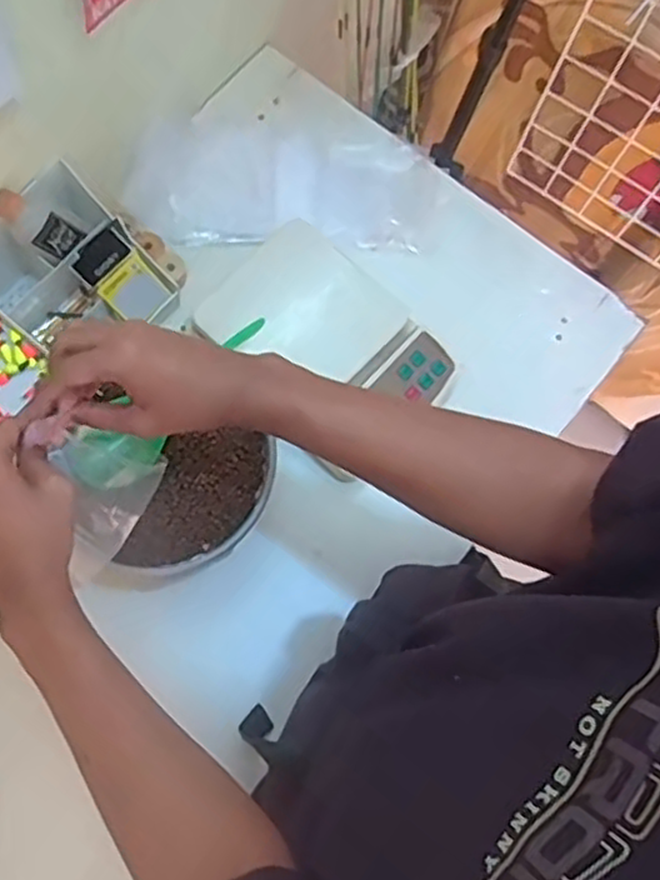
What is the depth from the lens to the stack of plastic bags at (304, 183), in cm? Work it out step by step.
Edges: (127, 180), (438, 189)
Actual span parallel to the image plane ≈ 31.4 cm
Apparent span = √((438 − 127)² + (189 − 180)²) = 311 px
Focal length ≈ 770 px
Distance = focal length × actual span ÷ apparent span = 770 × 31.4 ÷ 311 = 77.7 cm
